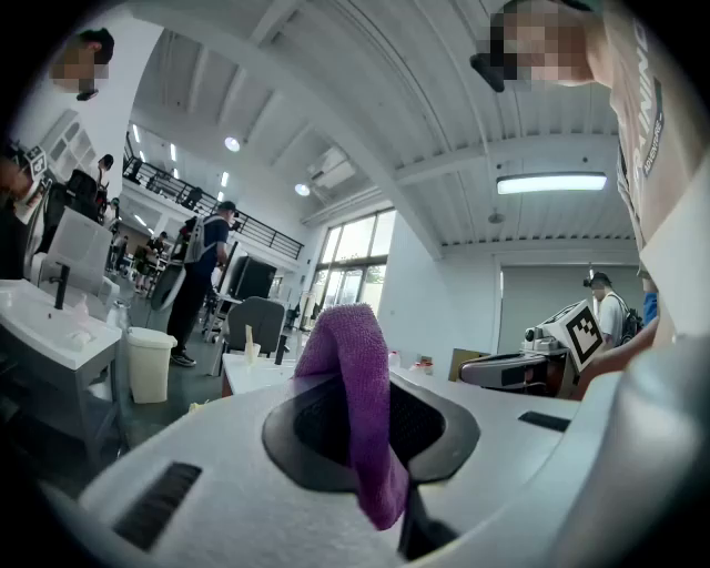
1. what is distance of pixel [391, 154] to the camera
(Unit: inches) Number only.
64.1
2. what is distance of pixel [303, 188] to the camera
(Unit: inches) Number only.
212.7
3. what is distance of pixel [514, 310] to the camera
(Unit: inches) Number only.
87.9
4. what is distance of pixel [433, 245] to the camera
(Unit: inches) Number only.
110.5
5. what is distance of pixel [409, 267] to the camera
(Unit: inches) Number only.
145.8
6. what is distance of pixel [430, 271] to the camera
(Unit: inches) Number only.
131.8
